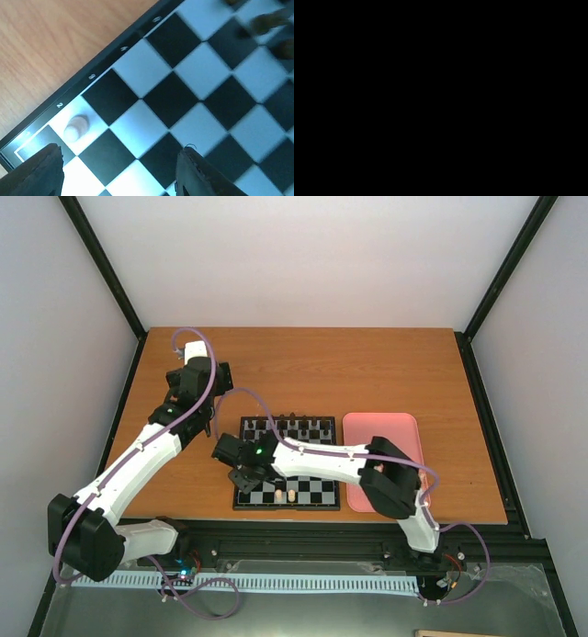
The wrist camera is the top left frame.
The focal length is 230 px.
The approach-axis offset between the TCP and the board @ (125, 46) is 93 millimetres.
